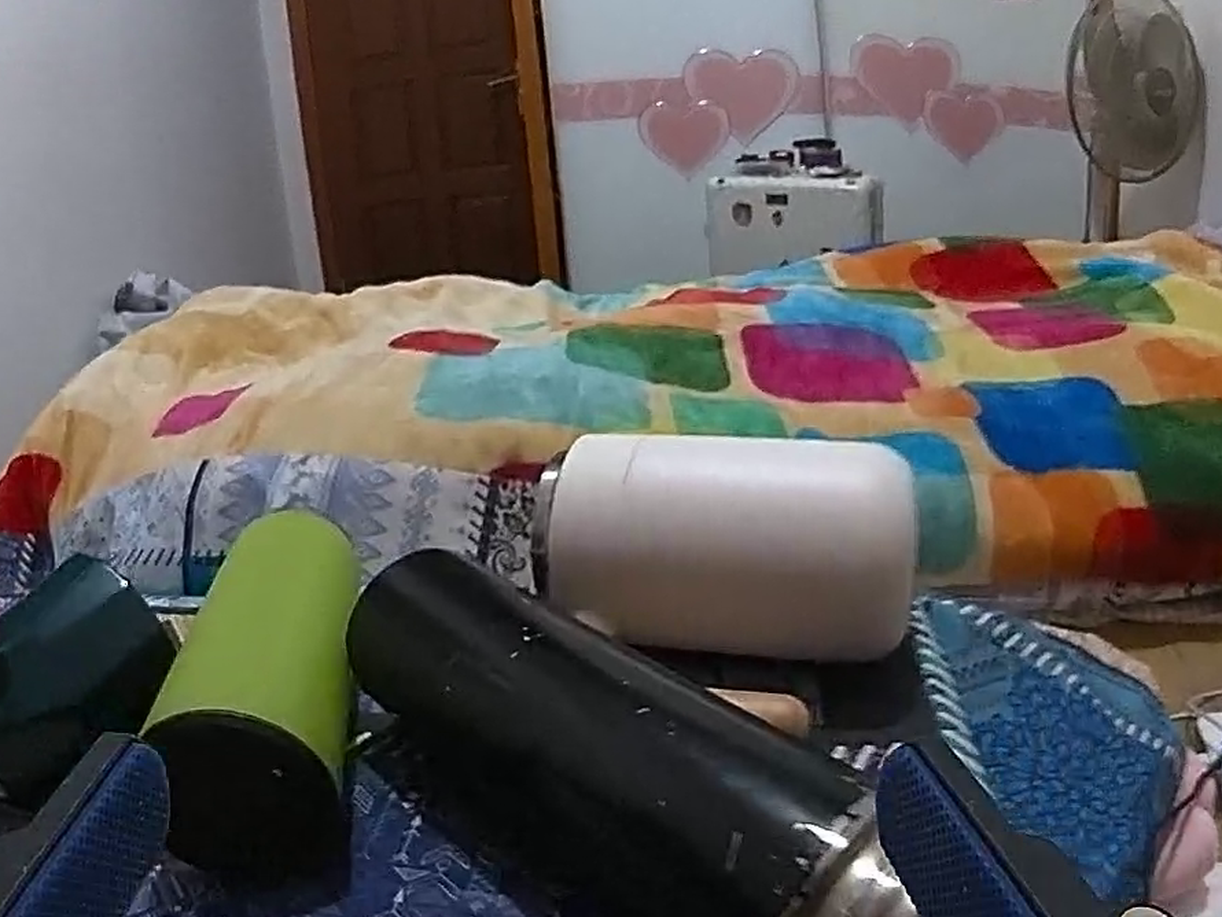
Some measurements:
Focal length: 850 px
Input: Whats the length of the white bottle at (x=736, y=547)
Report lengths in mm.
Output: 133 mm.
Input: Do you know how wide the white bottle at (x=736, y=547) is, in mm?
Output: 77 mm.
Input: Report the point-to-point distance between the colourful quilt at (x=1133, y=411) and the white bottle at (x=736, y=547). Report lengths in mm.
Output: 569 mm.
